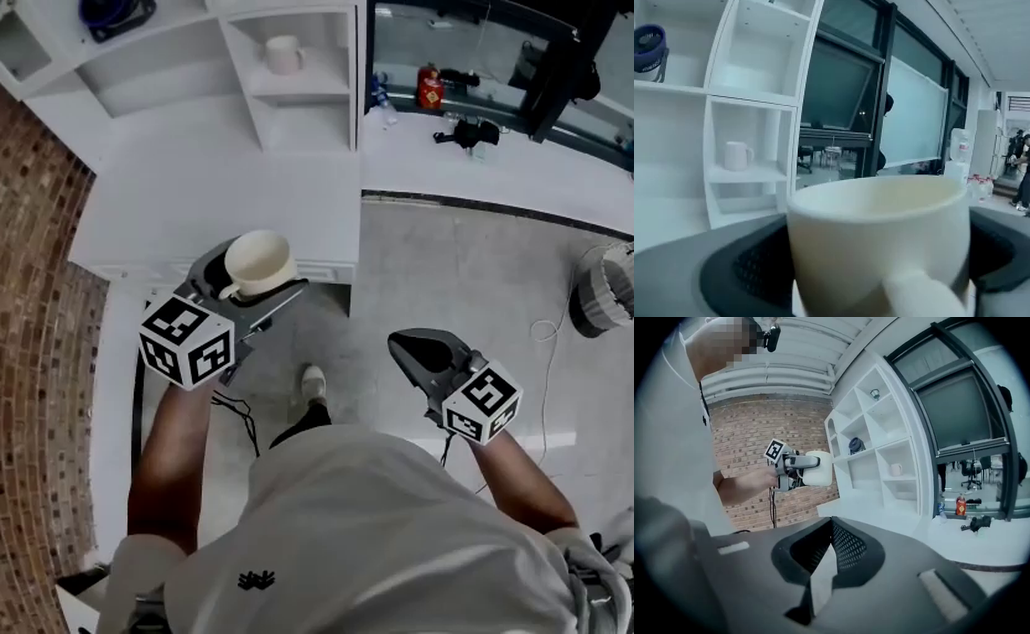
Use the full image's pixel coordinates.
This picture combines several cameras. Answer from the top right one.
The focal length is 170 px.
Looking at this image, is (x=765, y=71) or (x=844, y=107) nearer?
(x=765, y=71)

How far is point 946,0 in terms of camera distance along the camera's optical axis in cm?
112.7

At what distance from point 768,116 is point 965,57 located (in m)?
3.097

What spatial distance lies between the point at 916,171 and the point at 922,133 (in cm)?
66.5

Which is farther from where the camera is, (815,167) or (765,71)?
(815,167)

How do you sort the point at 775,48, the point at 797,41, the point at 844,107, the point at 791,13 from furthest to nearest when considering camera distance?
the point at 844,107
the point at 775,48
the point at 797,41
the point at 791,13

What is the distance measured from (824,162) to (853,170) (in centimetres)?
37.1

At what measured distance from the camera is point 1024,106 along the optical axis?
3.643 metres

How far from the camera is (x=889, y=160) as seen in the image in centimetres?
188.5

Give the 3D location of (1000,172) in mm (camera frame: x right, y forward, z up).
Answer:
(4097, 2856, -539)

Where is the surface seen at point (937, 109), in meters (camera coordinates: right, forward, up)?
(1.663, 2.218, 0.756)

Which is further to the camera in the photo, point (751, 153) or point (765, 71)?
point (765, 71)

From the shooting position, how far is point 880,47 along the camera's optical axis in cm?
142.2

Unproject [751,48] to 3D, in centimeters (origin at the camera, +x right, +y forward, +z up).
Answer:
(-38.1, 64.0, 46.8)

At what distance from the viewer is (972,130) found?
2.607m

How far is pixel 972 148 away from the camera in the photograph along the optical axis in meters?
2.592

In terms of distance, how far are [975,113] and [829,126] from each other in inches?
125.52

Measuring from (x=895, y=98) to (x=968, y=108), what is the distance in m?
2.335

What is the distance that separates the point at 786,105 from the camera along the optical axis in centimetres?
55.8

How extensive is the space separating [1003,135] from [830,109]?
378.5 cm

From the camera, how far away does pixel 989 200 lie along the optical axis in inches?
92.34

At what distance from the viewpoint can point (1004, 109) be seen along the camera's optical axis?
170.50 inches

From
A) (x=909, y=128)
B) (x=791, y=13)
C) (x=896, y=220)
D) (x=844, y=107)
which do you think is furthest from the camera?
(x=909, y=128)
